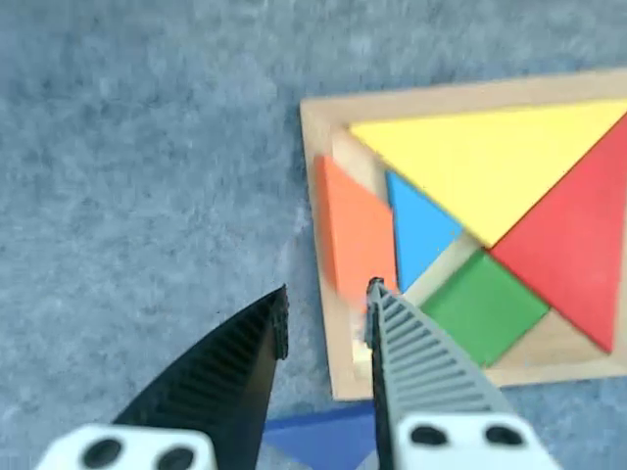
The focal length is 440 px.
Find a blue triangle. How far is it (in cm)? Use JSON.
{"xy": [425, 229], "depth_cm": 16.2}
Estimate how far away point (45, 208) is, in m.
0.17
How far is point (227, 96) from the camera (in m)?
0.16
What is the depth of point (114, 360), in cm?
18.4
